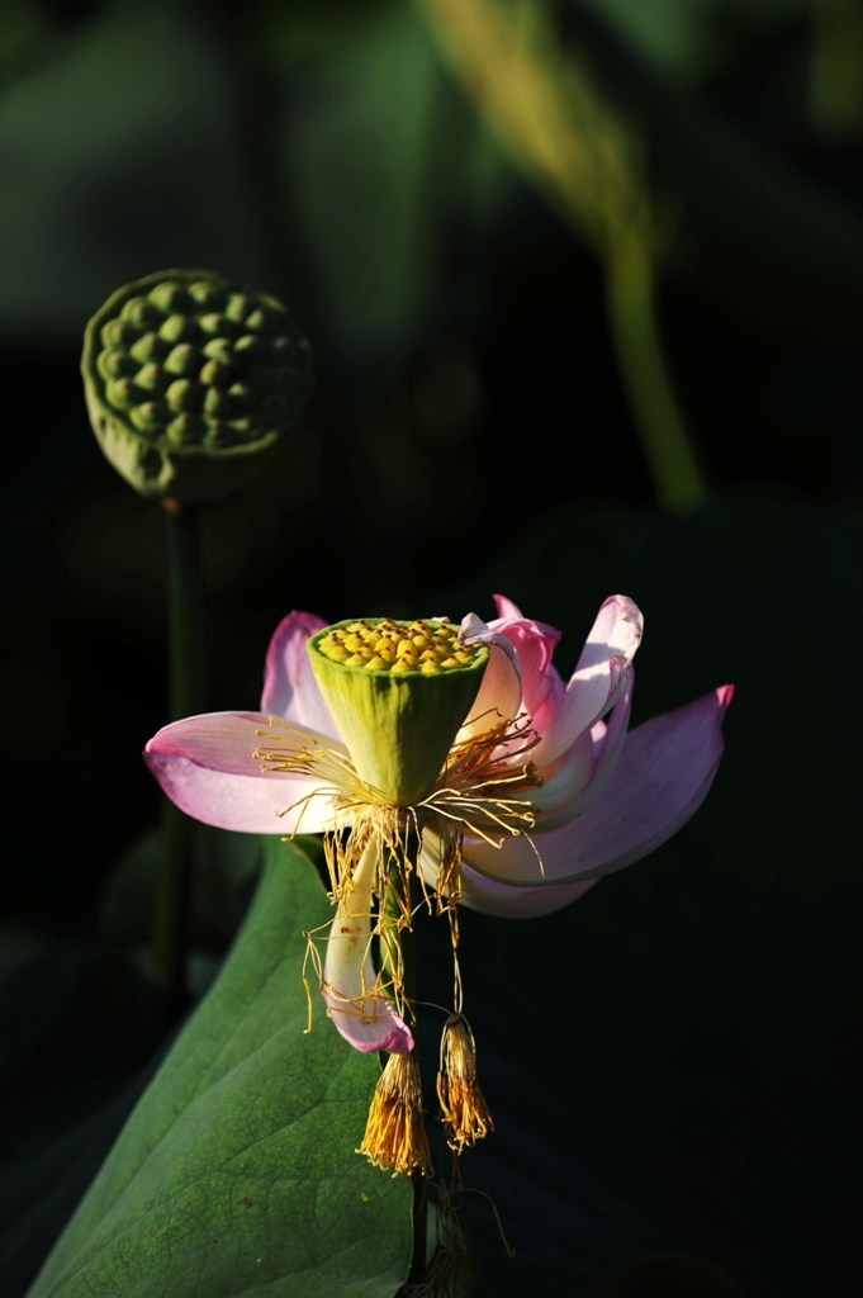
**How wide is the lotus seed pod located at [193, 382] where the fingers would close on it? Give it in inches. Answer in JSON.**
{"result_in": 3.1}

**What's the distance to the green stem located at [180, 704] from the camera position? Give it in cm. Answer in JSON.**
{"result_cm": 87.7}

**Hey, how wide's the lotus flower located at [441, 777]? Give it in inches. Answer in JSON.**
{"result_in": 6.3}

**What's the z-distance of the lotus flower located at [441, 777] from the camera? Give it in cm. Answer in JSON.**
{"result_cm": 67.0}

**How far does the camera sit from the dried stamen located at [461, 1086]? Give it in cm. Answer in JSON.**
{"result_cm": 65.7}

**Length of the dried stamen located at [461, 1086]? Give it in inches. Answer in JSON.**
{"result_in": 1.5}

